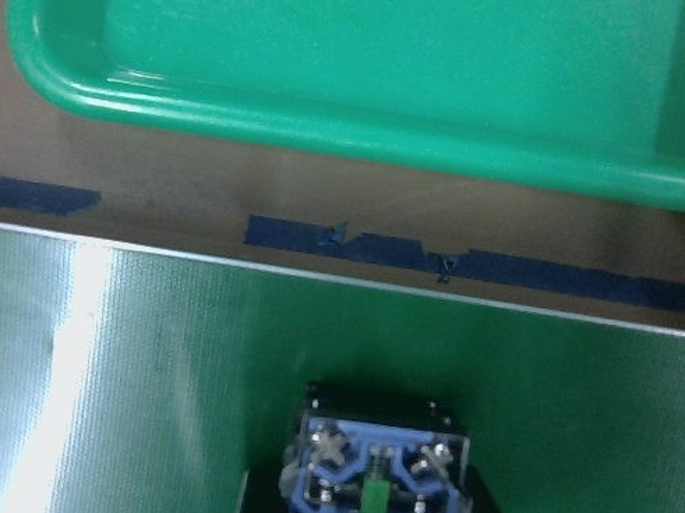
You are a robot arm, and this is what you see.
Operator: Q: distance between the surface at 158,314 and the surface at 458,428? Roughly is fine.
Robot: Roughly 7 centimeters.
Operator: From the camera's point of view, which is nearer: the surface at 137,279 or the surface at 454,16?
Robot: The surface at 137,279.
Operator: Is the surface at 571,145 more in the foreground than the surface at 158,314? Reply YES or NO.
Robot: NO.
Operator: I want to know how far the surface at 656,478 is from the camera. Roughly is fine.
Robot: Roughly 15 centimeters.
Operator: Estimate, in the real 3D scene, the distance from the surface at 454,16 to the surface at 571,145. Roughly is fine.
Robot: Roughly 6 centimeters.
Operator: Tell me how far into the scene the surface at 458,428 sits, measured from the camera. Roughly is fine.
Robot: Roughly 13 centimeters.
